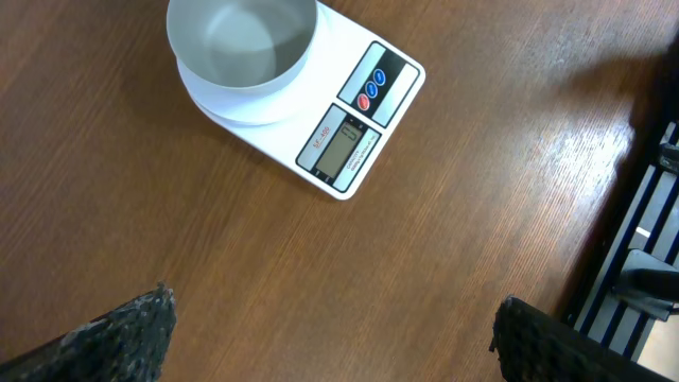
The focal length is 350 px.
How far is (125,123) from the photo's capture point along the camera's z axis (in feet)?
1.152

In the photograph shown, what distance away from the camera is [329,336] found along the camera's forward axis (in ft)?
1.058

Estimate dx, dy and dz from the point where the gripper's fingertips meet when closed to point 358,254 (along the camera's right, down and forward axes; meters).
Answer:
(0.018, 0.026, 0.235)

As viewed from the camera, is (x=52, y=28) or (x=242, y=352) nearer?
(x=242, y=352)

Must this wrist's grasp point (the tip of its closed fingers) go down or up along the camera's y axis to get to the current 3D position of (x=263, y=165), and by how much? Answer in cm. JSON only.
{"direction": "up", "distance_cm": 6.0}

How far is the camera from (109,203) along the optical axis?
34.2 cm

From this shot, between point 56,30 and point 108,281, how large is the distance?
27.4 centimetres

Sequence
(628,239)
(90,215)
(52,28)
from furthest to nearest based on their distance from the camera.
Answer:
(52,28) > (90,215) > (628,239)

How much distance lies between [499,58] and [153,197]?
376 millimetres

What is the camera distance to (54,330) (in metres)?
0.329

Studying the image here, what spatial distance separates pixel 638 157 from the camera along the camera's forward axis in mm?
335

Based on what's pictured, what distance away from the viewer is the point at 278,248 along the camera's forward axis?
0.333m

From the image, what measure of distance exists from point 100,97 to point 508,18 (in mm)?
432

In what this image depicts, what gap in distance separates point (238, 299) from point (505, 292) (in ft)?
0.832

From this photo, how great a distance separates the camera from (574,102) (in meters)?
0.342

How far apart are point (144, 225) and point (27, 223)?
12.1 centimetres

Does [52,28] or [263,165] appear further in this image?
[52,28]

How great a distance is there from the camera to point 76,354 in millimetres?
61

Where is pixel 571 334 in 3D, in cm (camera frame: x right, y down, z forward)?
(4.9, 3.0, 7.2)

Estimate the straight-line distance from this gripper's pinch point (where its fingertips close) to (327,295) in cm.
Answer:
24.1

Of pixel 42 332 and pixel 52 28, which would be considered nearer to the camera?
pixel 42 332

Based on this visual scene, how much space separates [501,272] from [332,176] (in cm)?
18.4

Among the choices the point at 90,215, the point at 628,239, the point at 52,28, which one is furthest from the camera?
the point at 52,28

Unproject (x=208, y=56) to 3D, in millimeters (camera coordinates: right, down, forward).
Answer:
(-118, -122, 309)

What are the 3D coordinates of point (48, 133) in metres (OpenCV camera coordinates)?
(-0.302, -0.061, 0.352)

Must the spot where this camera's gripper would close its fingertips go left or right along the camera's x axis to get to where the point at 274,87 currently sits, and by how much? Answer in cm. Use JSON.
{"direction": "left", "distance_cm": 5.3}

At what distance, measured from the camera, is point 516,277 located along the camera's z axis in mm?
325
